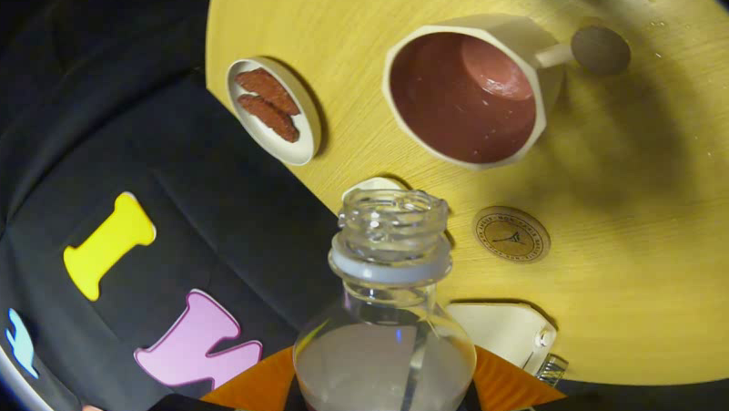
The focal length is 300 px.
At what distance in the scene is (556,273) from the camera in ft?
1.018

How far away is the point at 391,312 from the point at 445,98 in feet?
0.488

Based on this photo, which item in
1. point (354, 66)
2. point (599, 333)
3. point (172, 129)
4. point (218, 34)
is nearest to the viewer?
point (354, 66)

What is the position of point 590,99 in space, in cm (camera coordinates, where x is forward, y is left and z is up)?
(15.0, -15.3, 8.8)

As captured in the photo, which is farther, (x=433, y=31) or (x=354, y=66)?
(x=354, y=66)

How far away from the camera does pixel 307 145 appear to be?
443 millimetres

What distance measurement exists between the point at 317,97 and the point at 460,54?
22.6 centimetres

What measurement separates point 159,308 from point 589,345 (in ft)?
2.895

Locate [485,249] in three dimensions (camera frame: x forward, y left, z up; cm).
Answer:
(36.8, -16.0, -6.5)

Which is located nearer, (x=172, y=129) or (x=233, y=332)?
(x=233, y=332)

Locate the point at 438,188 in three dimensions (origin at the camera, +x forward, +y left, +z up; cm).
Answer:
(35.2, -8.8, 2.5)

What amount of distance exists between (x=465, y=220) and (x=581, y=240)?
0.488 ft

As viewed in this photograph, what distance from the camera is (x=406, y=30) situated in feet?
0.677

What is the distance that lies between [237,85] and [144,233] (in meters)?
0.449

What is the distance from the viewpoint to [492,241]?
34.4cm

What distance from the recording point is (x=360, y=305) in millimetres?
84

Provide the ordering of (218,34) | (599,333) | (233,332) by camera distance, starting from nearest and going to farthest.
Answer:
(599,333)
(218,34)
(233,332)

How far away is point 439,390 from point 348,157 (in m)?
0.392

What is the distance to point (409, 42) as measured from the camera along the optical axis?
113mm

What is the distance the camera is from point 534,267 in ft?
1.092

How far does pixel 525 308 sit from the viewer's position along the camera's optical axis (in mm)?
344

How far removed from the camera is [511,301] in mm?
438

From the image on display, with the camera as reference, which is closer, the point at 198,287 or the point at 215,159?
the point at 198,287
